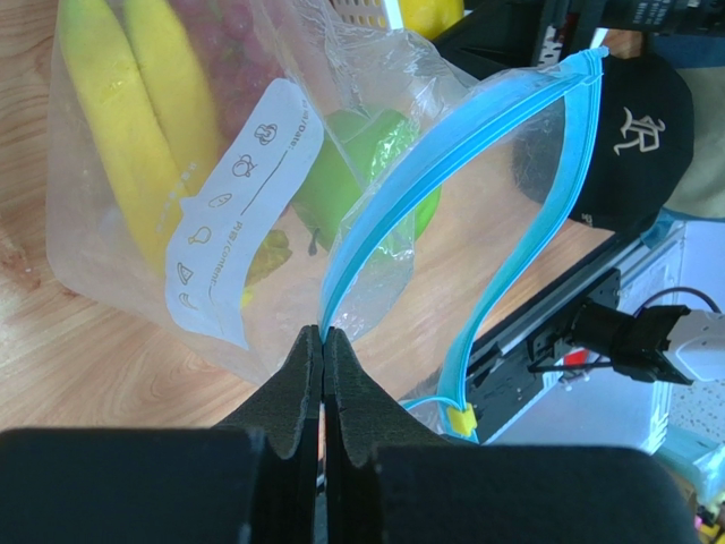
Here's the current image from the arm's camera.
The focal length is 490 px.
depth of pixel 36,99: 248 millimeters.
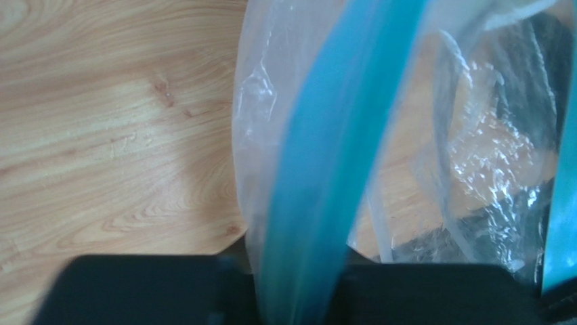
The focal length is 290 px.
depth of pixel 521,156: 449 millimeters.
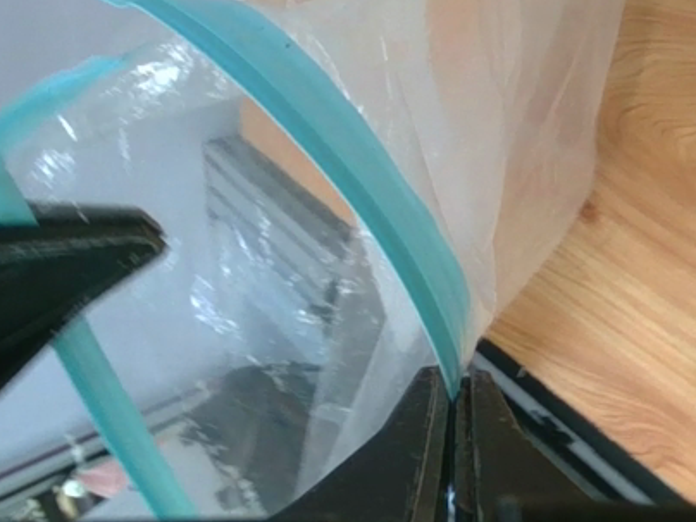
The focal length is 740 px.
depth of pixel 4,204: 214 millimeters.
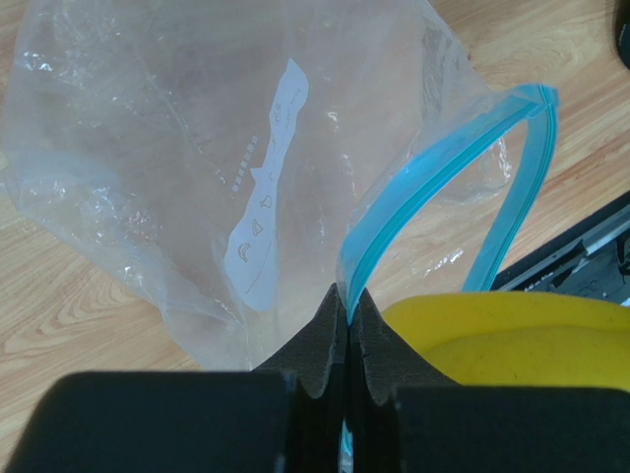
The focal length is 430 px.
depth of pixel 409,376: 75 millimeters.
